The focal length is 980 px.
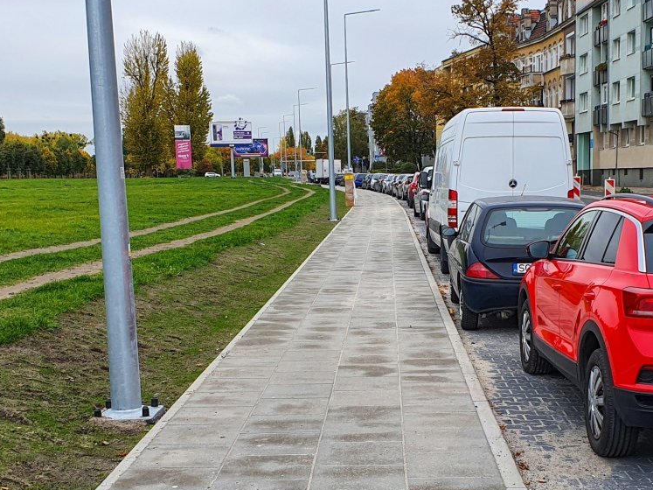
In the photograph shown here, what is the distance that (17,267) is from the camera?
15.7 metres

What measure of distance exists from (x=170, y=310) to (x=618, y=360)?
814 centimetres

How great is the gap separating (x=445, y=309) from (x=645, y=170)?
50295mm

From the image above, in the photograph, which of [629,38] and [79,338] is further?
[629,38]

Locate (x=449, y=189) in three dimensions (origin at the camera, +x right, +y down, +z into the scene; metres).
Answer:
(2.12, -0.95, 16.75)

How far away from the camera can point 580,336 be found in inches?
260

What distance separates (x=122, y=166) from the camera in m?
7.89

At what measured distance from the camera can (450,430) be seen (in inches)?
269

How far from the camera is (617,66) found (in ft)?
208

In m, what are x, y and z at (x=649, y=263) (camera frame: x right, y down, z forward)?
(1.96, 0.11, 5.82)

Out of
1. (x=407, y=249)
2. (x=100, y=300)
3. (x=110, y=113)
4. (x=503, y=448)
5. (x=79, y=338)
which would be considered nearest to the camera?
(x=503, y=448)

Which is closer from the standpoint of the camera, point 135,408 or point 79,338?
point 135,408

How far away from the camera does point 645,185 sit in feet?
194

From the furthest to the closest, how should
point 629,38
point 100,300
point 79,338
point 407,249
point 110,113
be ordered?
point 629,38 > point 407,249 > point 100,300 > point 79,338 > point 110,113

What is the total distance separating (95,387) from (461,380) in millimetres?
3236

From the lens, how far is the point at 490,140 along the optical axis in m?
16.1

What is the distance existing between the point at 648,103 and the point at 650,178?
4.97 metres

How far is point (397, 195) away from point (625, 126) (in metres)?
15.9

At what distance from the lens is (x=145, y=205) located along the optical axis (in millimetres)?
39371

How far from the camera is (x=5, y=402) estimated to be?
25.1 ft

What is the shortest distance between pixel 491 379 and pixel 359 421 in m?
2.26

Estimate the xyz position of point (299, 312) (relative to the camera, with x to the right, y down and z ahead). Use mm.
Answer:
(-349, 898, 13009)

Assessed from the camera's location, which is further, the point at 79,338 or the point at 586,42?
the point at 586,42
